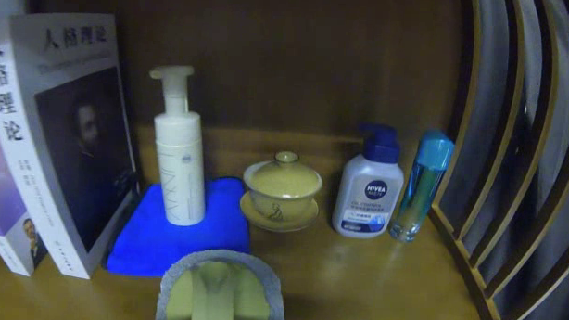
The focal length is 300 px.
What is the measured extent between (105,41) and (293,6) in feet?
0.644

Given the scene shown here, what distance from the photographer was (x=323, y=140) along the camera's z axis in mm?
363

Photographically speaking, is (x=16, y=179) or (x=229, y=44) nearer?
(x=16, y=179)

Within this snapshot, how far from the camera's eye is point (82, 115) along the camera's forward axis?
0.216 meters

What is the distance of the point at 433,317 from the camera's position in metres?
0.222

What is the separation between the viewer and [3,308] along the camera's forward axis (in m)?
0.153

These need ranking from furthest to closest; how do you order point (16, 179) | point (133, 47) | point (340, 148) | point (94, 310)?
point (340, 148), point (133, 47), point (94, 310), point (16, 179)

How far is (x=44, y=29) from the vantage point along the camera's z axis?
5.82 inches

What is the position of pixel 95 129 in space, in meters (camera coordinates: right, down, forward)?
(-0.170, -0.039, 0.242)

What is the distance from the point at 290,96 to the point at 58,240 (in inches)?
11.33

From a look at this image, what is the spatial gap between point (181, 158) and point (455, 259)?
322 millimetres

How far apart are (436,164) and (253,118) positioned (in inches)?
8.14

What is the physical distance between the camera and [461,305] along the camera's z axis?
234mm

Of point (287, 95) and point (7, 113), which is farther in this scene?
point (287, 95)

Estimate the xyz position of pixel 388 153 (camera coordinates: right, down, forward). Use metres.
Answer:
(0.098, -0.010, 0.275)

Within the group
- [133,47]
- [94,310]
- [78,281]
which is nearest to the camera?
[94,310]

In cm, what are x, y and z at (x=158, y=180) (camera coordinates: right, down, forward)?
(-16.3, 2.7, 36.9)

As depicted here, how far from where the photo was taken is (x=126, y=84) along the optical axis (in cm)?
31.6

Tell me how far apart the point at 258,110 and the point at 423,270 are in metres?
0.270

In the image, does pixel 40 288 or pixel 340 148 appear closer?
pixel 40 288

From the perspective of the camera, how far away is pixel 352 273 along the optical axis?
0.893 ft

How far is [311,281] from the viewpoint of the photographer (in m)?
0.257

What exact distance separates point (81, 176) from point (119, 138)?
8.8cm
